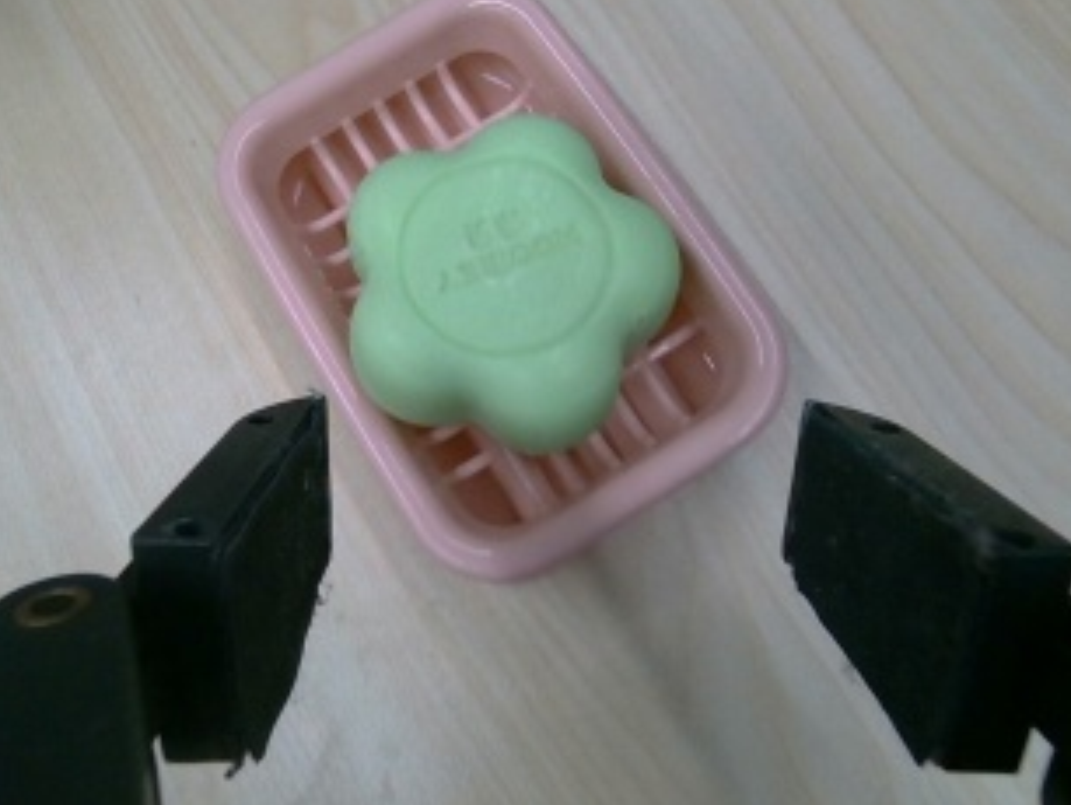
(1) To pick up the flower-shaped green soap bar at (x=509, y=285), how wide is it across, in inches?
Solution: 2.4
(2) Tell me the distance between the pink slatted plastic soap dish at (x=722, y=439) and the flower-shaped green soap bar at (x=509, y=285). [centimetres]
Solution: 5.1
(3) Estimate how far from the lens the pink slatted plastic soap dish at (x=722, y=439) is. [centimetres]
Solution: 14.5
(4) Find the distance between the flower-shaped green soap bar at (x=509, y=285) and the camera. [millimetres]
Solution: 133
